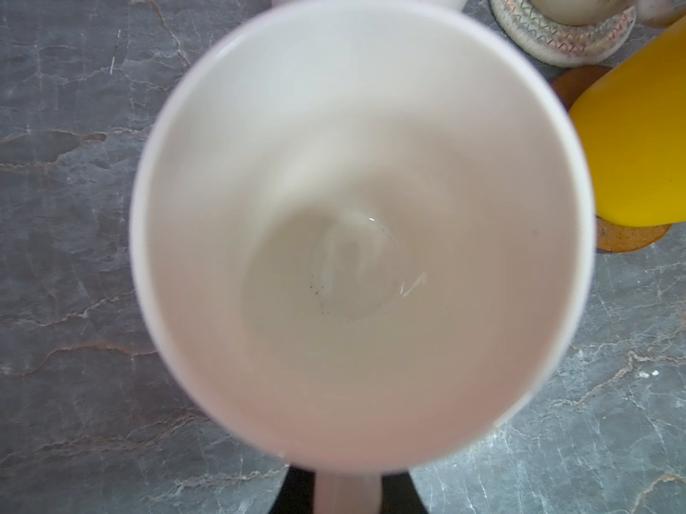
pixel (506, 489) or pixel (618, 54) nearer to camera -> I'd say pixel (506, 489).
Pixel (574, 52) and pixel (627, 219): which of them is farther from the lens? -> Pixel (574, 52) is the farther one.
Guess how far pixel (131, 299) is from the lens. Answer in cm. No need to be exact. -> Maybe 15 cm.
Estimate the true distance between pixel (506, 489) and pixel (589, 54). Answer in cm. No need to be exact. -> Looks like 25 cm.
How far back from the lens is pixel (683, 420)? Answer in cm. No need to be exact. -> It's about 17 cm away.
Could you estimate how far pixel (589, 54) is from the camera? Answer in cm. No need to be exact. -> Its depth is about 18 cm.
